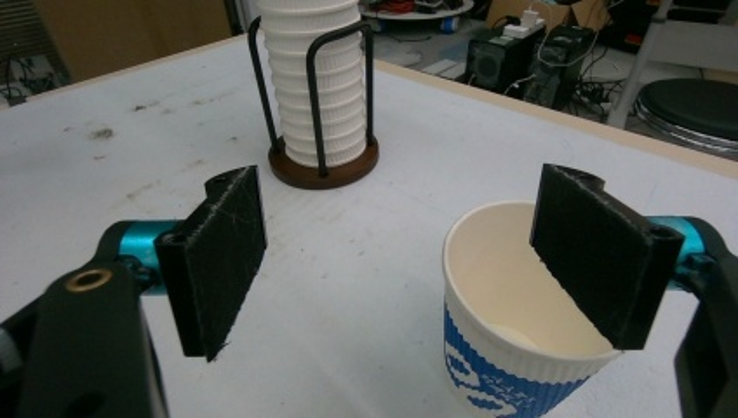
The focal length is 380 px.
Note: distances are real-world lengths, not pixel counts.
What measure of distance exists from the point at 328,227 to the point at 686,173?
0.326m

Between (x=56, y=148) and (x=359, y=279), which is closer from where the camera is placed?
(x=359, y=279)

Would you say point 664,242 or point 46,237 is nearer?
point 664,242

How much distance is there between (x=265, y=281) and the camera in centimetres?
26.0

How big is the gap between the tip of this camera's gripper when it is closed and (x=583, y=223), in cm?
4.8

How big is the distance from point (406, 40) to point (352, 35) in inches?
102.71

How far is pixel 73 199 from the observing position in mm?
337

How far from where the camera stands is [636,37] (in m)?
2.305

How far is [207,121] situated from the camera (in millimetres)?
446

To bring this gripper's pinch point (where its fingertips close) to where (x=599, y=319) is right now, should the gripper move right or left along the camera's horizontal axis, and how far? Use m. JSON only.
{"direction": "right", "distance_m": 0.042}

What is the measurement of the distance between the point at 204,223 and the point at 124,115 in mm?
485

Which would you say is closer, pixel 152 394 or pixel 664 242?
pixel 152 394

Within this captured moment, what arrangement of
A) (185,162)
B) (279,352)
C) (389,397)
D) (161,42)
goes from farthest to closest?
(161,42)
(185,162)
(279,352)
(389,397)

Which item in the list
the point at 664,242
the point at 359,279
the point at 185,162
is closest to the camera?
the point at 664,242

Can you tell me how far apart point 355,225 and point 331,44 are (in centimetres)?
13.7

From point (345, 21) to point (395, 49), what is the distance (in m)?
2.460

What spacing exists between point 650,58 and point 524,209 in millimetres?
1781

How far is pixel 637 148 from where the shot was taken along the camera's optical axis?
0.374 metres

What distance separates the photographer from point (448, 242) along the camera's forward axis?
0.512 feet

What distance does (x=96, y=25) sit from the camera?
161.1cm

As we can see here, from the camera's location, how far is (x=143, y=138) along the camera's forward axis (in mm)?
419

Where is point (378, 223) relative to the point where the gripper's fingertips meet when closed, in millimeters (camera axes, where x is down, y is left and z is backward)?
(6, 1, -189)

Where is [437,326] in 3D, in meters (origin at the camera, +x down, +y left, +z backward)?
(0.072, -0.042, -0.230)

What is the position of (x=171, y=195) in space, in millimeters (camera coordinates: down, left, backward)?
(-11, 177, -337)

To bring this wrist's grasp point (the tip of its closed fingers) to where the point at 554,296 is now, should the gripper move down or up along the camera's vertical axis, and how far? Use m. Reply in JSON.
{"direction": "down", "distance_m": 0.040}

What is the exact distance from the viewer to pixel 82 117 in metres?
0.463

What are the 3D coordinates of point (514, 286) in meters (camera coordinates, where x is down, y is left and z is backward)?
(0.042, -0.078, -0.202)
